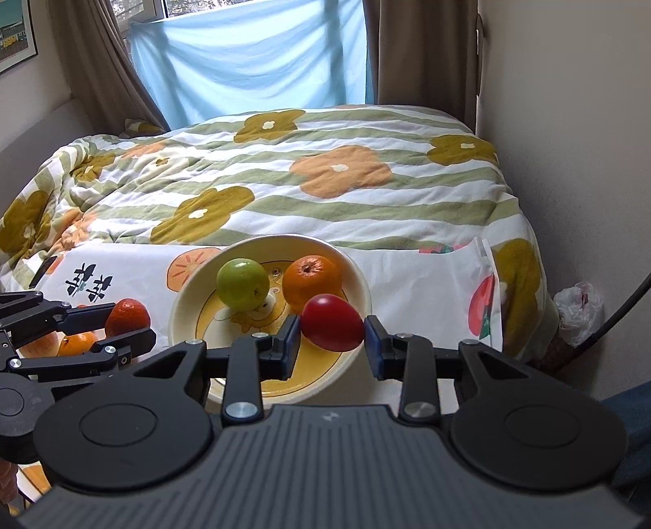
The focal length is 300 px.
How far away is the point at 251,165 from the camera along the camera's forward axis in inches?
36.11

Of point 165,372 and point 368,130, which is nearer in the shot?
point 165,372

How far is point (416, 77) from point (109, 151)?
1.515m

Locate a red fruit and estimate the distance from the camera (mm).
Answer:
(333, 322), 135 mm

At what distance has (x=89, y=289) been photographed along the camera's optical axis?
1.182ft

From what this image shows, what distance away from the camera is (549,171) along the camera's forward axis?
2.333 ft

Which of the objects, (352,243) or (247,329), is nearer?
(247,329)

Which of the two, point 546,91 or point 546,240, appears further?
point 546,240

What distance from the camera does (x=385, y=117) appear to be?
1058mm

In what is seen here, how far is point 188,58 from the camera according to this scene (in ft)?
4.194

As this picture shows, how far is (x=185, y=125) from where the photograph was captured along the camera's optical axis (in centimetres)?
155.5

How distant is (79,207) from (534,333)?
1.539 m

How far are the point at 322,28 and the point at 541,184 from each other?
1200mm

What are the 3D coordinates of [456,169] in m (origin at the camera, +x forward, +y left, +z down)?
(0.780, -0.357, -0.228)

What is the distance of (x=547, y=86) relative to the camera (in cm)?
62.2

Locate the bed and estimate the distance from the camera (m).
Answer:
(407, 211), 0.691 m

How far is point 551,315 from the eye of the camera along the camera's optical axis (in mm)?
524

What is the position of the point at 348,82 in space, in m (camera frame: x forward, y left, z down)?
(1.393, -0.100, -0.861)

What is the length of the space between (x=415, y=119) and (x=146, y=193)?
1.035 metres
